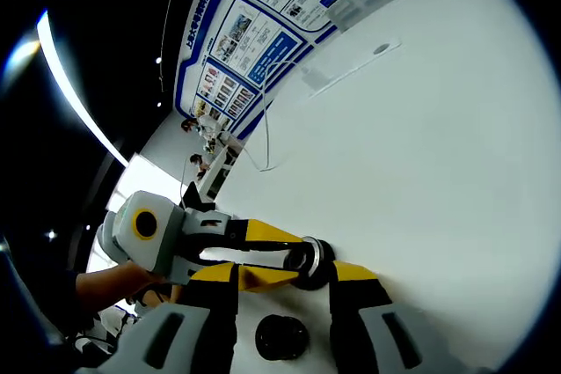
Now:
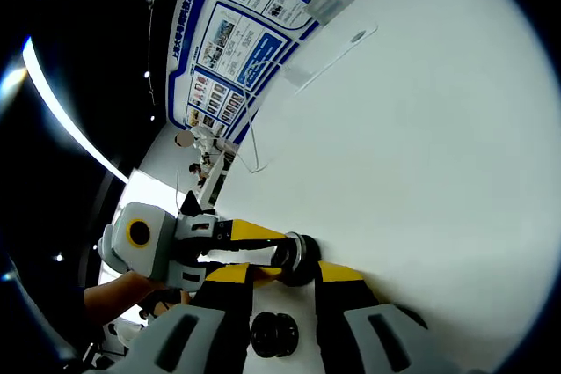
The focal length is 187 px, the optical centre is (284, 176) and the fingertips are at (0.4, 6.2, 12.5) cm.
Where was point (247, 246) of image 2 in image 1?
[260, 247]
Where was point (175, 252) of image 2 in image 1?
[181, 247]
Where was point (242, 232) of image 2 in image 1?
[258, 233]
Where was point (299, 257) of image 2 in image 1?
[317, 262]
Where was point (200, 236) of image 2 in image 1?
[210, 233]
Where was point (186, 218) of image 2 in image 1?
[196, 213]
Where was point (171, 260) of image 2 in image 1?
[176, 255]
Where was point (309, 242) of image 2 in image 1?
[325, 247]
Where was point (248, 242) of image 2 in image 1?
[263, 243]
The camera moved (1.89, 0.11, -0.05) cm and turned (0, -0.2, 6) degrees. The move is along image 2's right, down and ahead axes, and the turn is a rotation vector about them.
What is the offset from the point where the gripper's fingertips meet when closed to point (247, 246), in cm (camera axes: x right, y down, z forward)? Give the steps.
In image 1: (260, 247)
Lens distortion: too large to triangulate
Estimated depth ≈ 14.7 cm
Right of the camera ≈ -3.1 cm
Down from the camera ≈ 5.9 cm
From the fingertips = (right, down, depth) - fingertips = (-3.1, 5.9, 14.7) - (0.4, 6.2, 12.5) = (-3.5, -0.3, 2.2) cm
Between the fingers? no
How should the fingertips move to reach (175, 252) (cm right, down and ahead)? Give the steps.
In image 1: (181, 247)
Lens distortion: too large to triangulate
Estimated depth ≈ 15.7 cm
Right of the camera ≈ -11.2 cm
Down from the camera ≈ 7.7 cm
From the fingertips = (right, down, depth) - fingertips = (-11.2, 7.7, 15.7) - (0.4, 6.2, 12.5) = (-11.6, 1.5, 3.2) cm
Between the fingers? no
